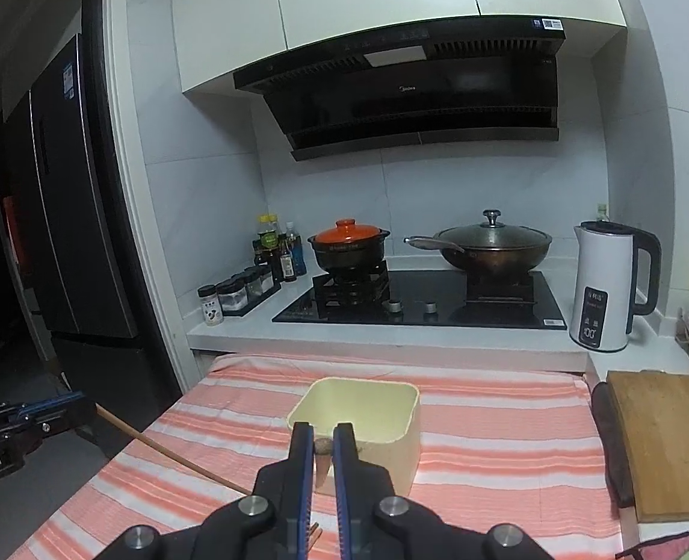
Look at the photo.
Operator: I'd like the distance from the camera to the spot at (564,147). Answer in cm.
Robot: 98.8 cm
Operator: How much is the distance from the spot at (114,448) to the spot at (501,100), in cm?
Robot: 209.3 cm
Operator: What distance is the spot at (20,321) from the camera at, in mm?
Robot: 3249 mm
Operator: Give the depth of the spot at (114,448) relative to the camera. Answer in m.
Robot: 1.398 m
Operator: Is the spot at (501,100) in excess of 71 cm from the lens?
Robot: yep
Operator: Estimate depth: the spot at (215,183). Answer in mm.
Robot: 1132 mm
